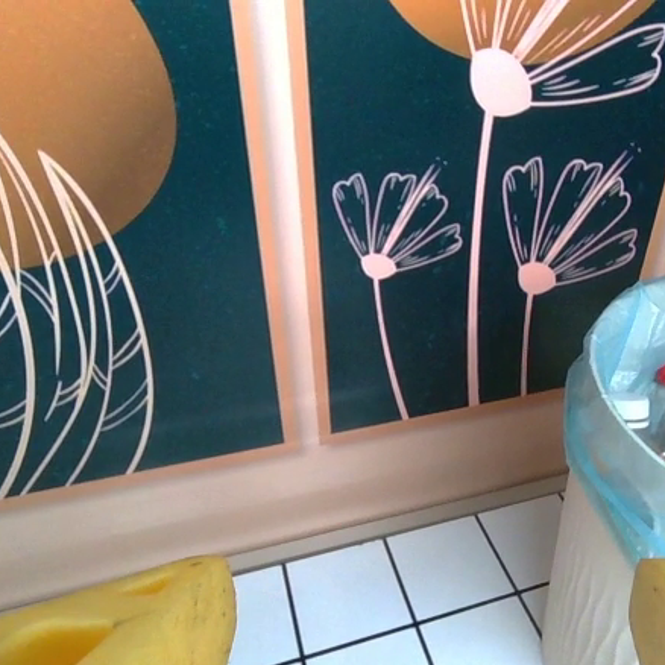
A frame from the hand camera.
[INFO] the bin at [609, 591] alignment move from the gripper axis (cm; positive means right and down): [10.7, 20.3]
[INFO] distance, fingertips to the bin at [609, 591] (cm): 29.7
